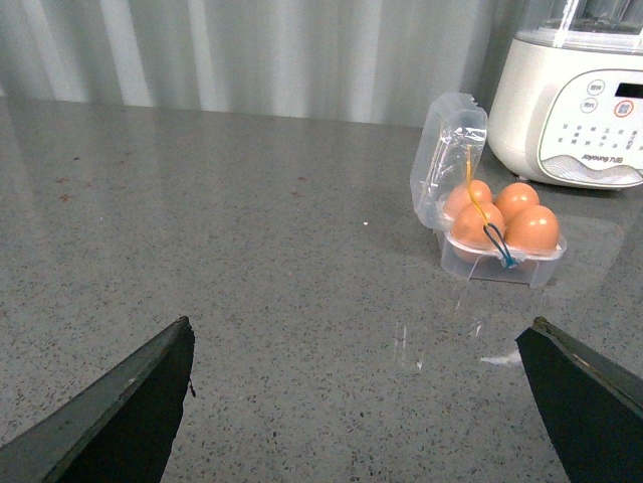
### What distance separates the spot at <288, 424> from the camera in cm?
Around 22.4 cm.

### What distance separates the spot at <312, 390> from the camera in cm?
Around 24.3 cm.

### What distance separates the spot at <271, 101> from the camera in cm?
Around 75.5 cm.

### What distance separates the spot at <170, 289> from the camera in cm?
Around 31.5 cm.

### What distance separates the spot at <484, 385> from the camera in cm?
Around 25.3 cm.

